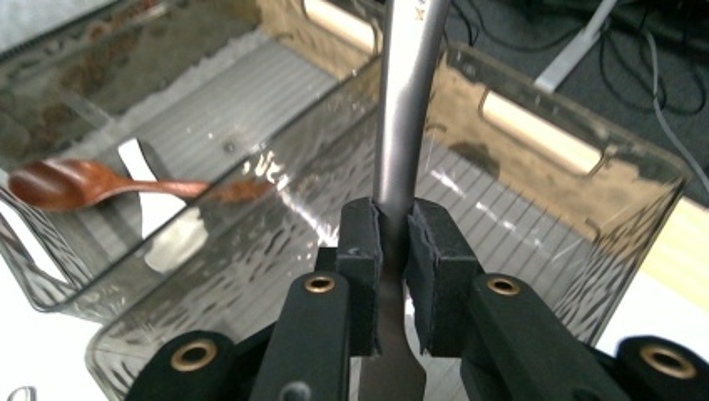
nearer the camera, the wooden spoon located at <76, 182> or the metal utensil located at <407, 107>: The metal utensil
nearer the camera, the spot at pixel <206, 164> or the spot at pixel <617, 37>: The spot at pixel <206, 164>
nearer the camera, the spot at pixel <422, 294> or the spot at pixel <84, 127>: The spot at pixel <422, 294>
nearer the camera, the spot at pixel <275, 59> or the spot at pixel <582, 204>: The spot at pixel <582, 204>
camera-to-spot at pixel <199, 69> distance: 31.7 centimeters
true distance the wooden spoon located at <76, 182> to the metal utensil located at <407, 107>: 26.4 centimeters
est. distance the spot at pixel <617, 37> to the spot at pixel <275, 59>: 152.4 centimeters
